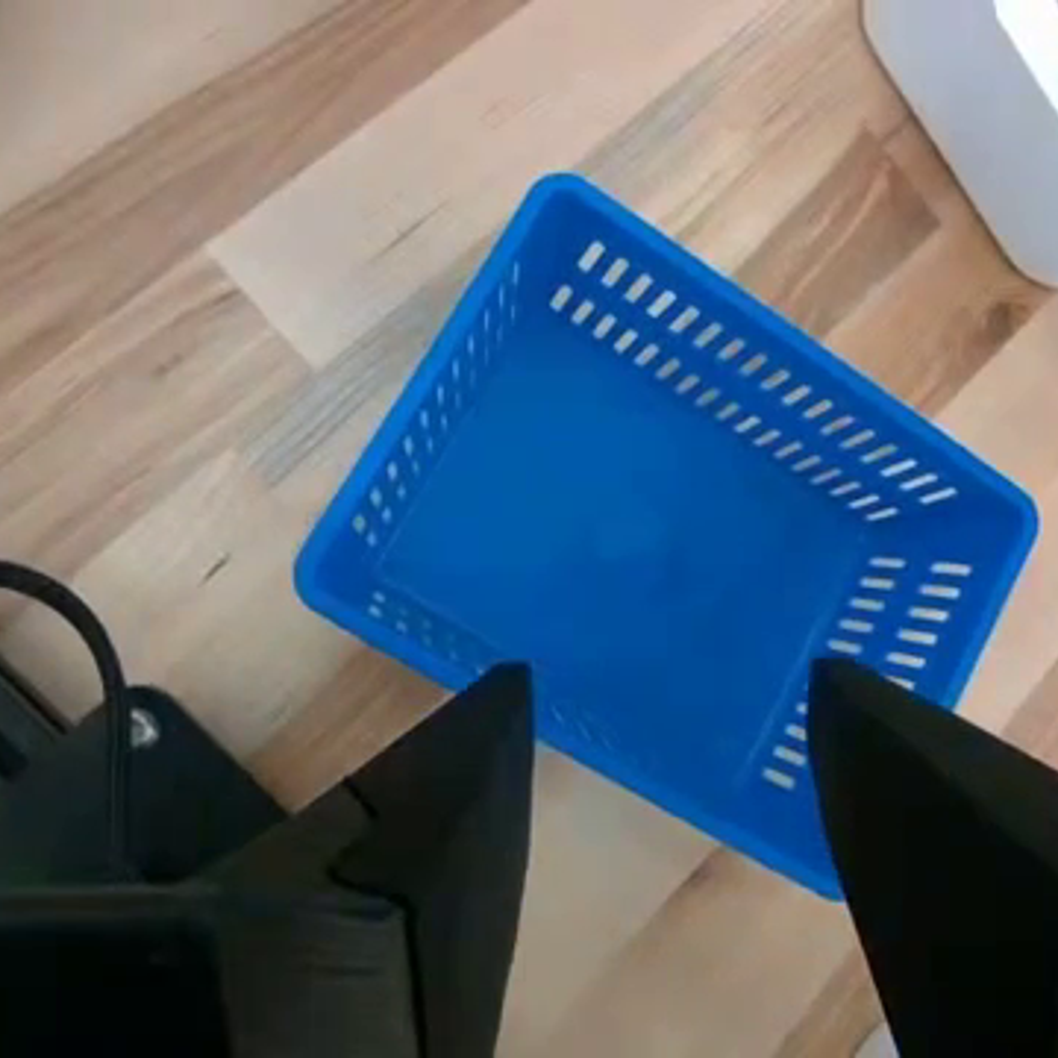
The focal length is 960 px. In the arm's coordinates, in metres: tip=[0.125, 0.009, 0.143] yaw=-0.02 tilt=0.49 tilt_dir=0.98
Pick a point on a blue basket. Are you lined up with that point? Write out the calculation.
Blue basket: at (653, 512)
Where the gripper would land: (464, 643)
Error right in the image: about 0.055 m
Error up in the image: about 0.036 m
Image right, in the arm's axes = (cos(yaw), sin(yaw)) = (cos(-0.02), sin(-0.02)) = (1.000, -0.020)
Image up, in the arm's axes = (-sin(yaw), cos(yaw)) = (0.020, 1.000)
Move = error right * image right + error up * image up = 0.055 * (1.000, -0.020) + 0.036 * (0.020, 1.000) = (0.056, 0.035) m
New position = tip + move = (0.125, 0.009) + (0.056, 0.035) = (0.181, 0.044) m
Length of the move = sqrt(0.056^2 + 0.035^2) = 0.066 m
Lined up (within 0.02 m)? 0.066 >= 0.02, so no
